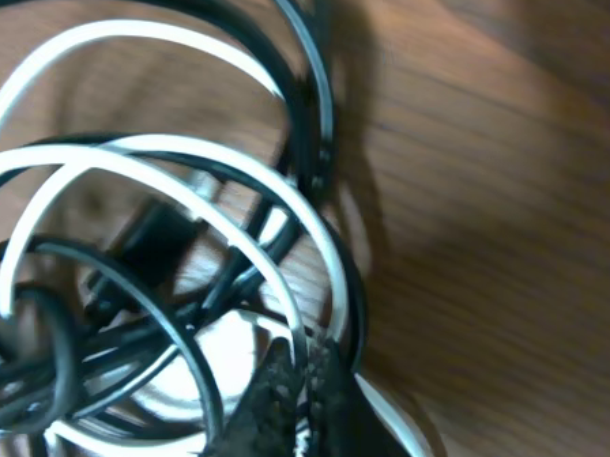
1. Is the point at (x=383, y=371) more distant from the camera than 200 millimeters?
no
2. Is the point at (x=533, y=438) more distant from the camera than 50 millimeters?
yes
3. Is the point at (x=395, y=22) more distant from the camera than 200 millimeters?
no
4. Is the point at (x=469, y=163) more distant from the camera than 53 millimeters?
yes
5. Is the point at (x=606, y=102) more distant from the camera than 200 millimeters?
no
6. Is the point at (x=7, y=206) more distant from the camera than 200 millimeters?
no
